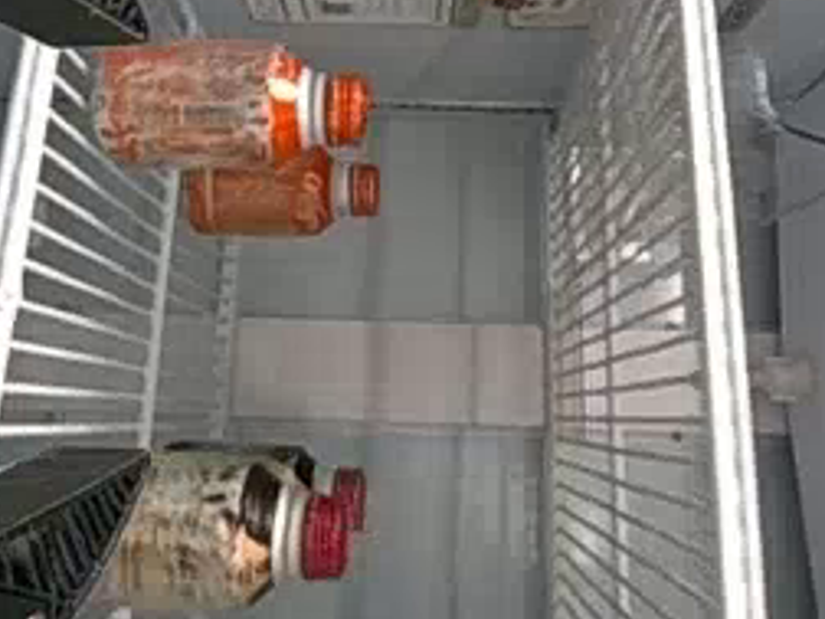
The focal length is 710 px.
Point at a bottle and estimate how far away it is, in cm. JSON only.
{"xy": [201, 103], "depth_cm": 33.7}
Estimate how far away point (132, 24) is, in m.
0.18
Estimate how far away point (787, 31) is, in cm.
49.6
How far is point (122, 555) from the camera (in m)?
0.30
